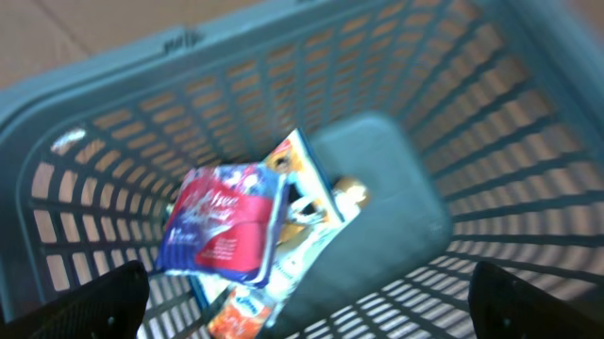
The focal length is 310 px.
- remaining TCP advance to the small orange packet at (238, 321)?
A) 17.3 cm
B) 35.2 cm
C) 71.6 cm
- A
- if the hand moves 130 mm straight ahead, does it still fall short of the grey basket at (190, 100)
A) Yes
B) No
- A
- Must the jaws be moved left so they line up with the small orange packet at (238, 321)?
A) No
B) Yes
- B
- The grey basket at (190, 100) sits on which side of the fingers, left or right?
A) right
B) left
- B
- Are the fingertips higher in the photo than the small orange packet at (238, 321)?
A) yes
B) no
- A
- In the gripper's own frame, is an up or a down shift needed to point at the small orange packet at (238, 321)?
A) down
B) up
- A
